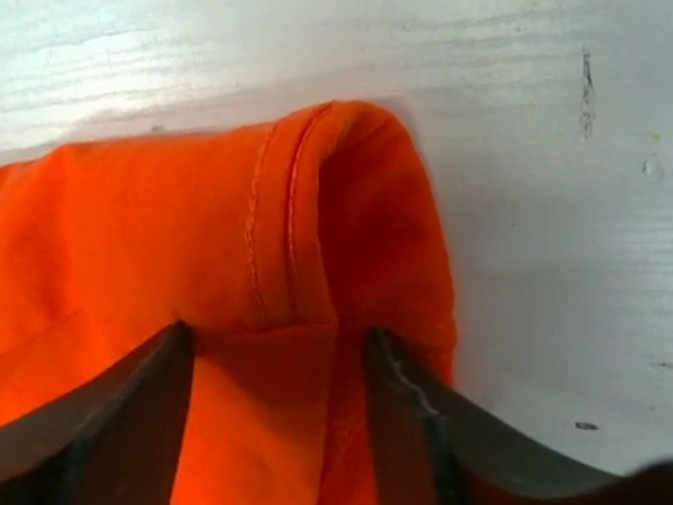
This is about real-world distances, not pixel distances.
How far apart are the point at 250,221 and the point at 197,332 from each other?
0.03 meters

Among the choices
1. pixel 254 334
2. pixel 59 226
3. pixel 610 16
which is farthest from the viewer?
pixel 59 226

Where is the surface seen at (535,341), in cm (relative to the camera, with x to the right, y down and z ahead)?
(4.2, 1.9, 14.3)

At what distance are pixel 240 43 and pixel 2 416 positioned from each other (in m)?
0.13

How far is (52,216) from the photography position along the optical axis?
166 mm

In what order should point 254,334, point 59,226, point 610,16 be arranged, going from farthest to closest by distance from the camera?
point 59,226
point 254,334
point 610,16

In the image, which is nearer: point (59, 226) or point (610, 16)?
point (610, 16)

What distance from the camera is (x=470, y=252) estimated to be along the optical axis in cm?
14.2

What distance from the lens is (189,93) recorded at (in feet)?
0.51

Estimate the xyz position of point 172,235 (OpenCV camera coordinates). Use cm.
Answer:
(-3.5, -0.4, 14.1)

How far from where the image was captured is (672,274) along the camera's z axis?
12.9cm

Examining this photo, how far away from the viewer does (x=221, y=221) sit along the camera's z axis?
13.4 centimetres

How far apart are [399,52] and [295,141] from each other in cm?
3.0

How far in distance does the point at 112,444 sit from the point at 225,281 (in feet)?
0.17

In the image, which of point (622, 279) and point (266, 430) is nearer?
point (622, 279)

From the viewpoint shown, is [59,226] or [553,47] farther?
[59,226]

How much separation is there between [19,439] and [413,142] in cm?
9.3

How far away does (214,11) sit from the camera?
147 mm

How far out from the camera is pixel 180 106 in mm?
158

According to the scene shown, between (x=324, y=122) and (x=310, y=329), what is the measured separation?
0.04 metres

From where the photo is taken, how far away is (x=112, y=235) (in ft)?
0.49

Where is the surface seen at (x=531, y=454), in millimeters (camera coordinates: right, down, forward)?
(23, 24, 80)

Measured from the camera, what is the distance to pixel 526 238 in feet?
0.45
